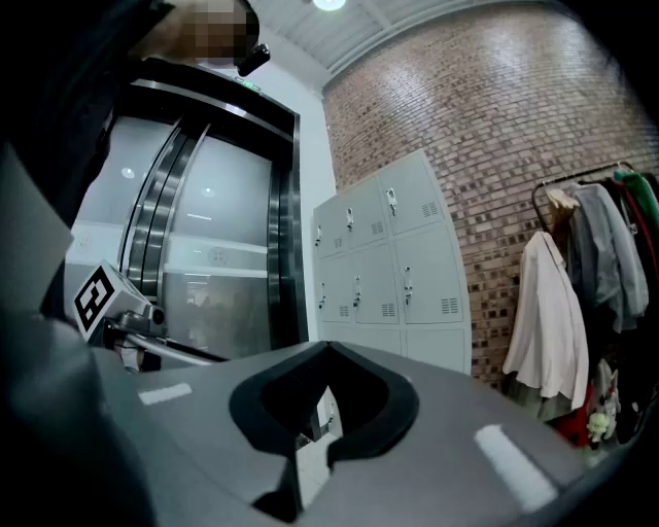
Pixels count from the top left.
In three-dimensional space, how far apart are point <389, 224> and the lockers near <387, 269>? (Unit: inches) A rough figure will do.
9 in
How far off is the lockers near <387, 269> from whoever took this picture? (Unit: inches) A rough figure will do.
31 in
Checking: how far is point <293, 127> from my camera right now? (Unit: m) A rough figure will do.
1.39 m
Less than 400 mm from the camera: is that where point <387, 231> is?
no
